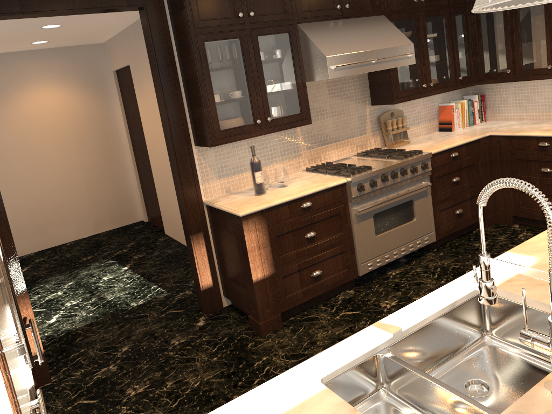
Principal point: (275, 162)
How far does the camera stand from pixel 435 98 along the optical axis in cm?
503

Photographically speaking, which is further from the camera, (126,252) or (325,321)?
(126,252)

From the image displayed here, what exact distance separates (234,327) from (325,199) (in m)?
1.16

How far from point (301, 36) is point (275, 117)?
665mm

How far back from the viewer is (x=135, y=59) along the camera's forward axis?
18.3 feet

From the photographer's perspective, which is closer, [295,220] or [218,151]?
[295,220]

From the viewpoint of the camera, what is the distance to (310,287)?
3.56 meters

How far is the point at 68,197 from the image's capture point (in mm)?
6486

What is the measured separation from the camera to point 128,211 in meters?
6.93

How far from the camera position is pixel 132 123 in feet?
21.2

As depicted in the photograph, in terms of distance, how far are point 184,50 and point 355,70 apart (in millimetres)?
1295

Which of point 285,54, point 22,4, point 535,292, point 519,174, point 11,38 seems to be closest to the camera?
point 535,292

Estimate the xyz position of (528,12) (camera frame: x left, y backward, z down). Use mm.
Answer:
(-2284, -4313, -1358)

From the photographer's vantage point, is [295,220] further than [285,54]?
No

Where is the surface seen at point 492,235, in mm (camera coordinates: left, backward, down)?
(-2006, -4412, 684)

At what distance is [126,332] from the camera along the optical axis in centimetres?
371

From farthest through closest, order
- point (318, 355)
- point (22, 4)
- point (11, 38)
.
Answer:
point (11, 38) → point (22, 4) → point (318, 355)

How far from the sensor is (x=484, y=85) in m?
5.17

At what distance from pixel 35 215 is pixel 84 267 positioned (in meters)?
1.45

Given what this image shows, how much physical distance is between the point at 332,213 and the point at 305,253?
37 centimetres

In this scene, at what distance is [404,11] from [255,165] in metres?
2.05

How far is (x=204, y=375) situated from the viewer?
300 cm

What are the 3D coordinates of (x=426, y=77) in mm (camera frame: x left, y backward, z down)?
(-1425, -4502, -796)
